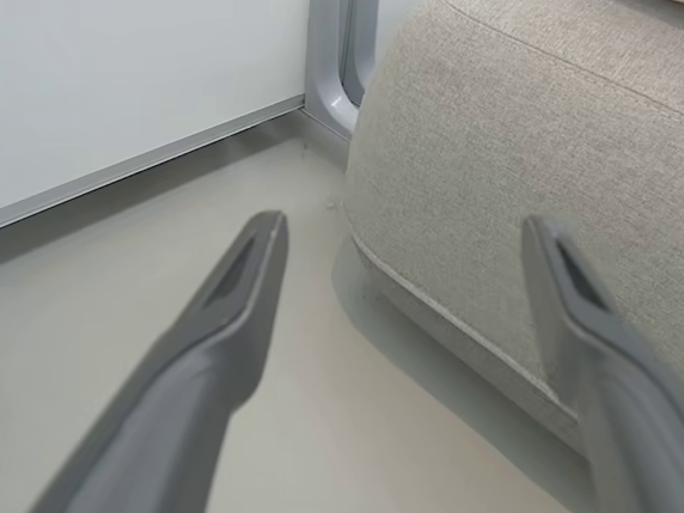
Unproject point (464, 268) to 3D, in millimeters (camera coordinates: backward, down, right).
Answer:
(-410, 8, 88)

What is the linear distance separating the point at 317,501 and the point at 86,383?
21.6 cm

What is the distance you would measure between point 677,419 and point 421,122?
338 millimetres

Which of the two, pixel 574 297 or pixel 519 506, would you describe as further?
pixel 519 506

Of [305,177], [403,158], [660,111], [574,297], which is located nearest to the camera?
[574,297]

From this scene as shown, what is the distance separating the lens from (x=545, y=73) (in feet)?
1.081

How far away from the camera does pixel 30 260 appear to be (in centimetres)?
59.6

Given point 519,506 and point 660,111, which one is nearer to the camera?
point 660,111

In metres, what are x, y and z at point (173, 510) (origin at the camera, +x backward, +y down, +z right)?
(-0.065, 0.027, -0.017)

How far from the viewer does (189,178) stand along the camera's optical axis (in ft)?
2.307

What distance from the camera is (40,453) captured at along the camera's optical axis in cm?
46.7

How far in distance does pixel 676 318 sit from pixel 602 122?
0.117 m

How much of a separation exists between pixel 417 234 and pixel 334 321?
0.183m

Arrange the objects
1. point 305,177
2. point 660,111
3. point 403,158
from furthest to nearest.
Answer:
point 305,177 > point 403,158 > point 660,111

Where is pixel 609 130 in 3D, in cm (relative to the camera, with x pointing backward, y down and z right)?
(-31.0, -7.0, 15.1)

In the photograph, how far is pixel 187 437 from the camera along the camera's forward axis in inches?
2.72

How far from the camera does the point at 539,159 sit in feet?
1.095

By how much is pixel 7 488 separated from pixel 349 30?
0.577 meters

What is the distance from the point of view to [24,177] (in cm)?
53.2

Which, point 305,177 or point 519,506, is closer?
point 519,506

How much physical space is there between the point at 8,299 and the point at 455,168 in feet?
1.423

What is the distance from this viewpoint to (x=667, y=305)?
312mm

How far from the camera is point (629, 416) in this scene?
0.070 m
